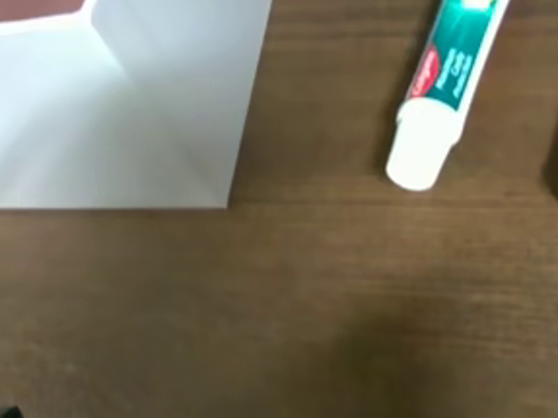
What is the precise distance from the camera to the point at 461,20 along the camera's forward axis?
212 millimetres

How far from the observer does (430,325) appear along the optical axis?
185 mm

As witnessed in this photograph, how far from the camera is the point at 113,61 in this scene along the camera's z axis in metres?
0.162

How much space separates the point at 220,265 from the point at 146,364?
4.0cm

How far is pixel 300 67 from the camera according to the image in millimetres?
250

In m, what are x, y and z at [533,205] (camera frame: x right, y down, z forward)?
(0.081, -0.001, 0.193)

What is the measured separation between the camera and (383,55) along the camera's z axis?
0.790 ft

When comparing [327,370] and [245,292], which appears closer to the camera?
[327,370]

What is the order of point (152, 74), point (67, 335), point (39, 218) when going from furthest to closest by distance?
point (39, 218) → point (67, 335) → point (152, 74)

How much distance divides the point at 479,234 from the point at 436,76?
0.053 m

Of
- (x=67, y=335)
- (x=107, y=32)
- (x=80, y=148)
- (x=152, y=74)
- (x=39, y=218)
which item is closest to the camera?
(x=107, y=32)

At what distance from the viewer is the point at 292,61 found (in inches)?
9.95

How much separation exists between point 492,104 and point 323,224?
0.073 meters

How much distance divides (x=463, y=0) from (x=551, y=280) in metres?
0.102

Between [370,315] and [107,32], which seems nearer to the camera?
[107,32]

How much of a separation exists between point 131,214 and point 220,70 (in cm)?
6.3

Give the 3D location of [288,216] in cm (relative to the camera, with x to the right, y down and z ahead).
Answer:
(0.4, 0.3, 21.8)

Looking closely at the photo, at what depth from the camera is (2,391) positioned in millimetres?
218

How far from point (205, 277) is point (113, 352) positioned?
0.126 feet

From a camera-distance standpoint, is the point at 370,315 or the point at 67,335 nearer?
the point at 370,315

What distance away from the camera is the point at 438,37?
0.211m

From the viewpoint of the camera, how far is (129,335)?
0.215 metres

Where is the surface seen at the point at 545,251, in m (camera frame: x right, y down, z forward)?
(0.081, 0.013, 0.185)
